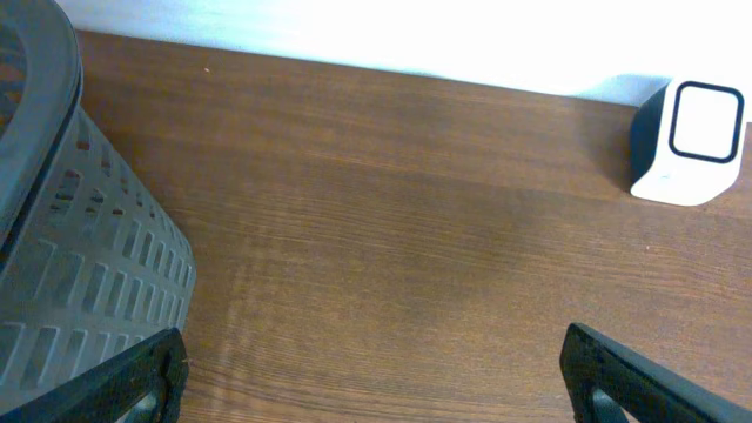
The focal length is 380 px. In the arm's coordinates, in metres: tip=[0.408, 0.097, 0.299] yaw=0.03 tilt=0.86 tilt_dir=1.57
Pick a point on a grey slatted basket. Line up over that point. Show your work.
Grey slatted basket: pixel (98, 264)
Spot straight below the gripper: (364, 368)
Error right in the image ≈ -0.159 m
Error up in the image ≈ 0.052 m
Image right, in the arm's axes = (cos(yaw), sin(yaw)) = (cos(0.03), sin(0.03)) = (1.000, 0.030)
Image up, in the arm's axes = (-sin(yaw), cos(yaw)) = (-0.030, 1.000)
Move = error right × image right + error up × image up = -0.159 × (1.000, 0.030) + 0.052 × (-0.030, 1.000) = (-0.161, 0.047) m
Goal = tip + move = (0.408, 0.097) + (-0.161, 0.047) = (0.247, 0.144) m
Distance to move = √((-0.161)² + 0.047²) = 0.168 m
Already lined up (within 0.02 m)? 0.168 ≥ 0.02, so no
